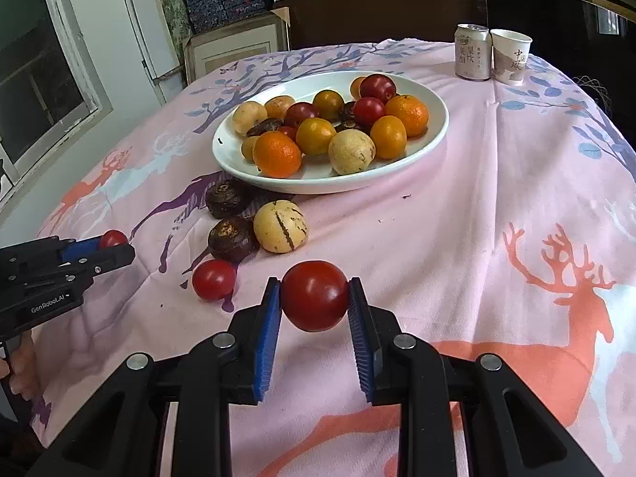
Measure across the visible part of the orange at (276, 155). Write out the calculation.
Real size ≈ 4.4 cm
Endpoints: (257, 140), (296, 170)
Size in the image = √((296 − 257)² + (170 − 140)²) = 49 px
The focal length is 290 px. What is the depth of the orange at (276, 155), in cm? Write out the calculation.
Depth = focal length × real size / size in the image = 290 × 4.4 / 49 = 26.0 cm
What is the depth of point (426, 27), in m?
0.96
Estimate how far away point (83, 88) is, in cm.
97.9
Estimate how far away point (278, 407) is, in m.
0.13
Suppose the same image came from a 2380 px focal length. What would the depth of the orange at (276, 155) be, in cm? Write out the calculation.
Depth = focal length × real size / size in the image = 2380 × 4.4 / 49 = 213.7 cm
